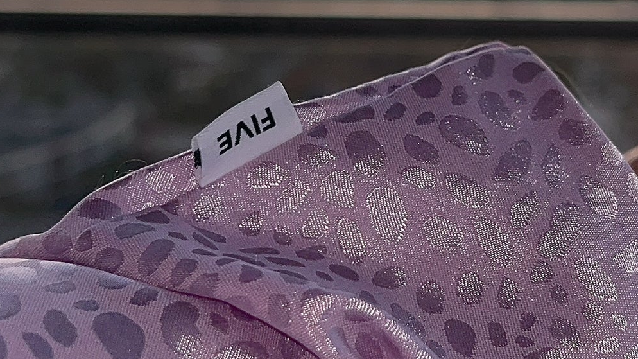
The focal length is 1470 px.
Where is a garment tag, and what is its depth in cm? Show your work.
Position in the image: (245, 133)
Edge pixels: (195, 166), (289, 102)
Apparent span = sqrt((289 - 195)^2 + (166 - 102)^2) = 114 px
Actual span ≈ 2.3 cm
Depth = focal length * actual span / apparent span = 1470 * 2.3 / 114 = 29.7 cm
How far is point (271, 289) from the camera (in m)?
0.272
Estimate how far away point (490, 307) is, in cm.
29.0
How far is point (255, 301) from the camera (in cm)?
27.1
